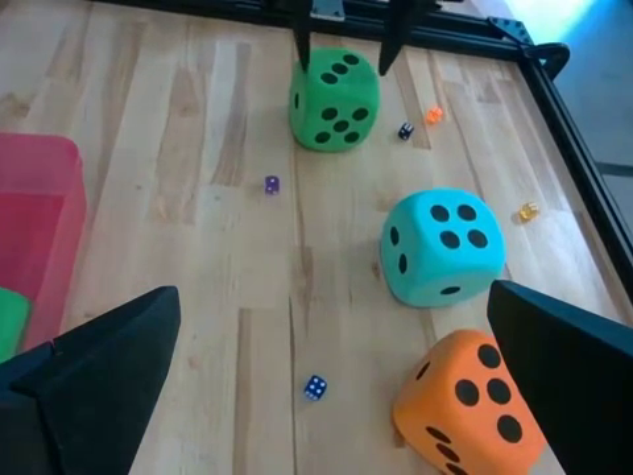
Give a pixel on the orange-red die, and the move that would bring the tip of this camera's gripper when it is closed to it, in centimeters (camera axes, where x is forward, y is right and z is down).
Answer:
(471,401), offset (16.8, 9.2, 8.7)

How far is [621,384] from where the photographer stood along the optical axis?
2.79 inches

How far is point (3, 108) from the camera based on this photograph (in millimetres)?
419

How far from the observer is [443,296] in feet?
1.235

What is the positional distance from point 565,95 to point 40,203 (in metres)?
2.452

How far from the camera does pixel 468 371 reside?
28.9 centimetres

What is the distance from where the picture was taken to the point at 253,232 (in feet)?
1.323

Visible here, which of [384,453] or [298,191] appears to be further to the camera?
[298,191]

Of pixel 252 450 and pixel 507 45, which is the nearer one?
pixel 252 450

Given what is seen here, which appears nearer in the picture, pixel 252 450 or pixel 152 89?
pixel 252 450

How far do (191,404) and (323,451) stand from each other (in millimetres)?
104

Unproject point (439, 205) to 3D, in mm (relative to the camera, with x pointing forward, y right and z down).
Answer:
(363, 102, -27)

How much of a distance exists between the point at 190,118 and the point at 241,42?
0.154 meters

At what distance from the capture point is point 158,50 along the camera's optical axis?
51.0 centimetres

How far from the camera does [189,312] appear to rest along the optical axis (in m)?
0.352

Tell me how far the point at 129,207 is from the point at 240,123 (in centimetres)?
15.6

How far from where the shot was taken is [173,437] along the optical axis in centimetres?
30.2

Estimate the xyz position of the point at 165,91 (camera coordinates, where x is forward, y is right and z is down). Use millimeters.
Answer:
(476, -170, -164)

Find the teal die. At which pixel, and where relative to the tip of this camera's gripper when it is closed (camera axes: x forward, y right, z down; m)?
(441,247), offset (0.230, 0.090, -0.010)
